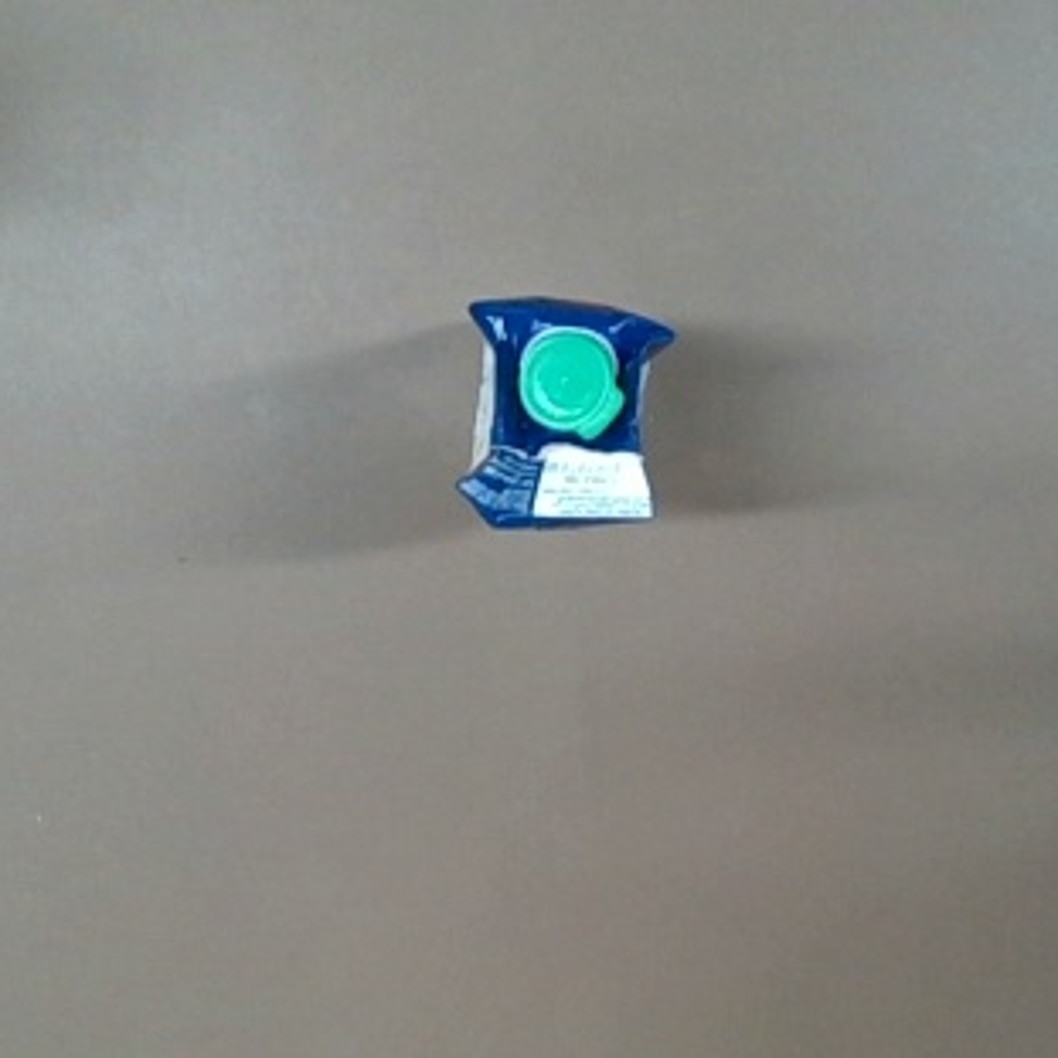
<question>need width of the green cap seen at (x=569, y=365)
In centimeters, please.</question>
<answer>3.0 centimeters</answer>
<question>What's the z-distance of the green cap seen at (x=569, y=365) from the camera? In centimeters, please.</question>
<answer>41.9 centimeters</answer>
